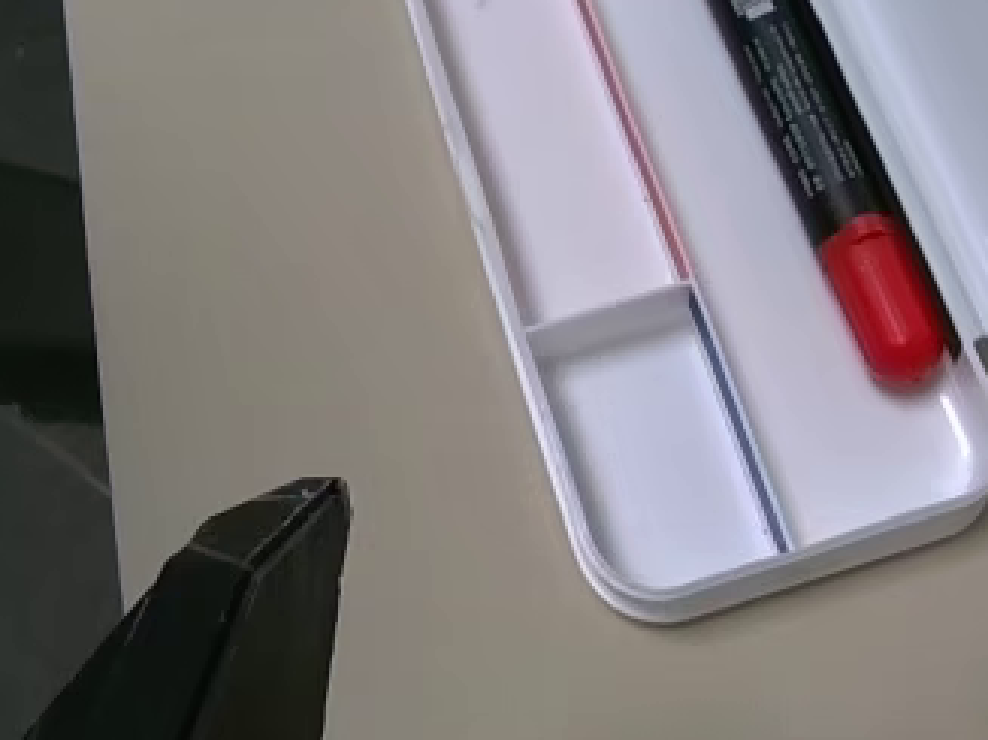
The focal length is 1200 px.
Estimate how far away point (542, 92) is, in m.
0.274
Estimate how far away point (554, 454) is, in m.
0.240
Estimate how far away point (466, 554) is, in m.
0.241
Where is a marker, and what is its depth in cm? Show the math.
Position in the image: (853, 225)
Edges: (779, 154), (856, 120)
Size in pixels = sqrt((856 - 779)^2 + (154 - 120)^2) = 84 px
True size: about 1.8 cm
Depth = focal length * true size / size in pixels = 1200 * 1.8 / 84 = 25.7 cm
